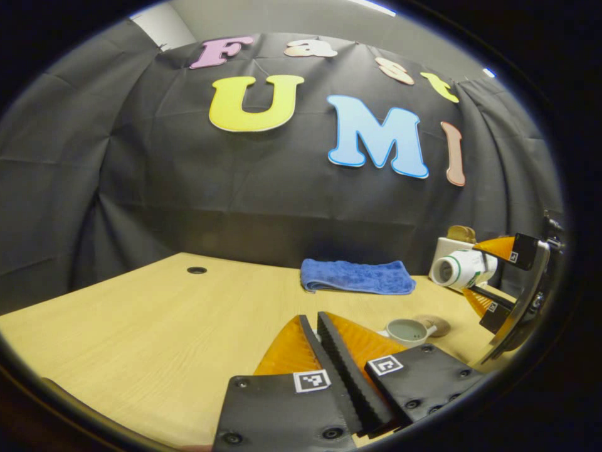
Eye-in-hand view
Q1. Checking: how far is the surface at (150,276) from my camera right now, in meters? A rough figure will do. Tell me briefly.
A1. The depth of the surface at (150,276) is 0.39 meters.

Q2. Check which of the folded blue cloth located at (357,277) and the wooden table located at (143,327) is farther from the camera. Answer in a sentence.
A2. Of the pair the folded blue cloth located at (357,277) and the wooden table located at (143,327), the one farther out is the folded blue cloth.

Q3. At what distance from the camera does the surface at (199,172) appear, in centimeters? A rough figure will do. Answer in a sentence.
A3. The range from the camera to the surface at (199,172) is 60 centimeters.

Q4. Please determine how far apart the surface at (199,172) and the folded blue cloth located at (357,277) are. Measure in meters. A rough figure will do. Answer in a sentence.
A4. The distance separating the surface at (199,172) and the folded blue cloth located at (357,277) is roughly 0.64 meters.

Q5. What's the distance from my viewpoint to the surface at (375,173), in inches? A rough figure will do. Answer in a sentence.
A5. From the viewpoint of this photo, the surface at (375,173) is 25 inches away.

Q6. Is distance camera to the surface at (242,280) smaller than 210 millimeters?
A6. No.

